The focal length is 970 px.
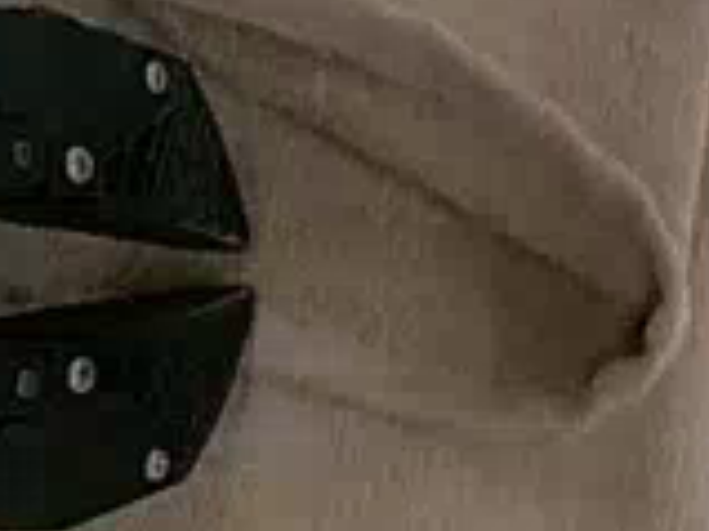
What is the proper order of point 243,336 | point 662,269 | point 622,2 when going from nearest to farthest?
point 243,336 → point 662,269 → point 622,2

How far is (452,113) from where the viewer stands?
0.765 ft

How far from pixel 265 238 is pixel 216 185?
0.101 ft

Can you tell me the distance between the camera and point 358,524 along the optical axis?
0.690ft

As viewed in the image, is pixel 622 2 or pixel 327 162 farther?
pixel 622 2

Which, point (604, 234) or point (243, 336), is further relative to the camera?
point (604, 234)

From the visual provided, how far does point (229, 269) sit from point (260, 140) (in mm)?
32

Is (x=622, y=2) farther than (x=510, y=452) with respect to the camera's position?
Yes

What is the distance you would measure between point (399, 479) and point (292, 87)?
0.304 feet

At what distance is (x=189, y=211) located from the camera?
190 mm

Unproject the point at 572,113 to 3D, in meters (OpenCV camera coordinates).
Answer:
(0.058, -0.040, 0.251)

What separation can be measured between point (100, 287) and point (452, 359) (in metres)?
0.08

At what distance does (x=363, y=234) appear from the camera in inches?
9.09

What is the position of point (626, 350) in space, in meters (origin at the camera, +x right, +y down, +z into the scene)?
(0.068, 0.021, 0.235)

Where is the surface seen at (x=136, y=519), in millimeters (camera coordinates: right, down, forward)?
(-40, 49, 199)

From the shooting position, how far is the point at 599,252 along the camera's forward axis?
0.24 meters

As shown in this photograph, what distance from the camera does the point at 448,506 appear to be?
216 millimetres

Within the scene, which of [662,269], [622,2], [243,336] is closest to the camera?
[243,336]

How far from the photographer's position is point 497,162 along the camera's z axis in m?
0.23

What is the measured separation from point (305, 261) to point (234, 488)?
0.170 ft

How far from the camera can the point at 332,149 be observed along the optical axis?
0.23 m

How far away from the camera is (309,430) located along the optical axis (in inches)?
8.41

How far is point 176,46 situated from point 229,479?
97 millimetres
